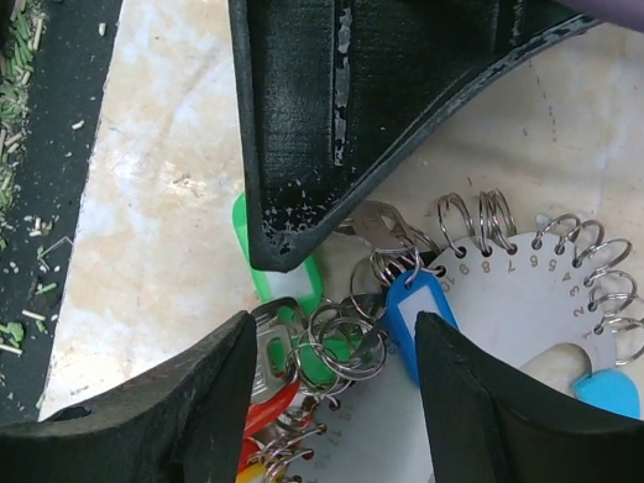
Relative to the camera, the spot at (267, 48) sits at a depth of 11.1cm.
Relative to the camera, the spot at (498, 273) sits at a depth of 17.8cm.
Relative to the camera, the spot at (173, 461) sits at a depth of 7.7cm.
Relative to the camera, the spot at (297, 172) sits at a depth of 12.0cm.
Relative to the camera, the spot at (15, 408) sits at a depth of 18.1cm.
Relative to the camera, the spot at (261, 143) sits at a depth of 11.8cm.
